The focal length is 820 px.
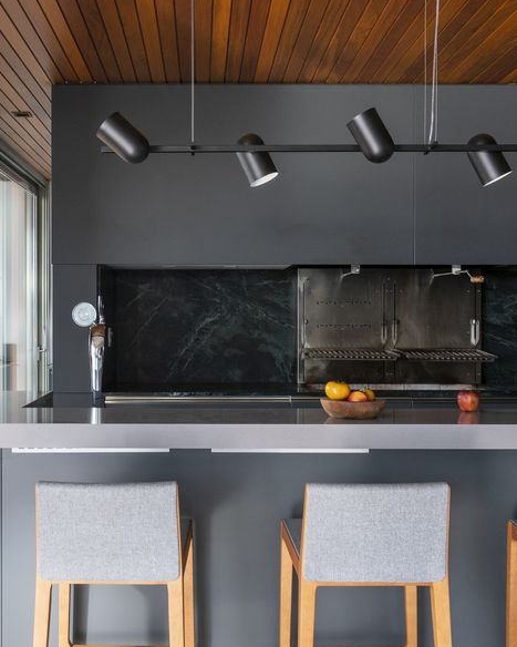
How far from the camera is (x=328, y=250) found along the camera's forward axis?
437cm

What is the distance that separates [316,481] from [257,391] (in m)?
1.72

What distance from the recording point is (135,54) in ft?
12.7

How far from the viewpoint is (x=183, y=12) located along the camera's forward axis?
3290 millimetres

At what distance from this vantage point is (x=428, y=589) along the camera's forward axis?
8.82 ft

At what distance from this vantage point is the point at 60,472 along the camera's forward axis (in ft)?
9.04

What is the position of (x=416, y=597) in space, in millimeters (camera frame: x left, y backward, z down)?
(-511, -2603, 884)

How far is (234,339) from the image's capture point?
5.00m

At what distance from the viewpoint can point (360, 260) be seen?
14.3 ft

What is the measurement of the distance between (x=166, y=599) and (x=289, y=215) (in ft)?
7.37

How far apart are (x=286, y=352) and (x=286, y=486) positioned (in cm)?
228

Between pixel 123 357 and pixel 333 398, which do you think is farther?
pixel 123 357

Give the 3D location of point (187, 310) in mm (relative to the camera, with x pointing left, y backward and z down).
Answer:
(426, -5023, -77)

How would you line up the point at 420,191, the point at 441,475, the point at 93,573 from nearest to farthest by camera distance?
the point at 93,573 → the point at 441,475 → the point at 420,191

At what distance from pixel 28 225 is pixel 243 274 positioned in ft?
11.1

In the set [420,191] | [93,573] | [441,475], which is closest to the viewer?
[93,573]

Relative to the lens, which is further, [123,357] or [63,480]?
[123,357]

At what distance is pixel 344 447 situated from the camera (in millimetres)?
2382

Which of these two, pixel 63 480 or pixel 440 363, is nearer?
pixel 63 480

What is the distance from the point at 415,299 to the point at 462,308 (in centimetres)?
28

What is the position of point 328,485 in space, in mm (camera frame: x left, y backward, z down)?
(-181, -2098, 418)

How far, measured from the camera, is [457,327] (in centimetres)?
478

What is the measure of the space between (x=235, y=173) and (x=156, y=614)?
7.94 ft
